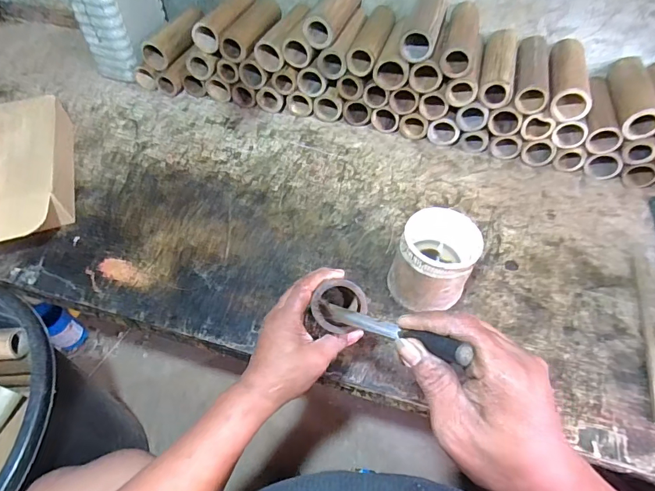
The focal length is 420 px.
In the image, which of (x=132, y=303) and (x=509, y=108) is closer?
(x=132, y=303)

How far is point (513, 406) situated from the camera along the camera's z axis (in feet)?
0.753

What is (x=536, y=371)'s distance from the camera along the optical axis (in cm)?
23.9

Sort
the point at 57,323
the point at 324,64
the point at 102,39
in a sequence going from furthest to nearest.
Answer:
the point at 57,323
the point at 102,39
the point at 324,64

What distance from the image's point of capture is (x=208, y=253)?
0.660 m

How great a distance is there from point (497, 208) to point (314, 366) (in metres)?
0.480

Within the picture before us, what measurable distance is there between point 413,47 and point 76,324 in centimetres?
105.0

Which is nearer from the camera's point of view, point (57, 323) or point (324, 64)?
point (324, 64)

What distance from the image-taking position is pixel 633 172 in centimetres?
77.0

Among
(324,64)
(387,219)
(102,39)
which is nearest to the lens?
(387,219)

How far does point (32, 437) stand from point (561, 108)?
36.22 inches

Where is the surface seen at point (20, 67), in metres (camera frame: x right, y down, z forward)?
(-0.715, -0.413, 0.982)

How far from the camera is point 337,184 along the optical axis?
0.754m

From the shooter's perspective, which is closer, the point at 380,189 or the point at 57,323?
the point at 380,189

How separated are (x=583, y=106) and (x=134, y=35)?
0.855 metres

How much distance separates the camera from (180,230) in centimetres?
68.7

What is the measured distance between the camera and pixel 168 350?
3.639 feet

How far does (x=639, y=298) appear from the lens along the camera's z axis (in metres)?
0.620

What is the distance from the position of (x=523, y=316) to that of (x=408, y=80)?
44.3 centimetres

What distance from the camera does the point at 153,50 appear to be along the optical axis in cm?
87.5

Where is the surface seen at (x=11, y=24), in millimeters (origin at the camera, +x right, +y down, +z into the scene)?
(-822, -574, 1103)

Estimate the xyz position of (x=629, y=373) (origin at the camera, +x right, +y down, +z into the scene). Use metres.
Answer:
(0.389, 0.166, 0.539)

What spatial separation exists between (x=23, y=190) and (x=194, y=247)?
10.84 inches
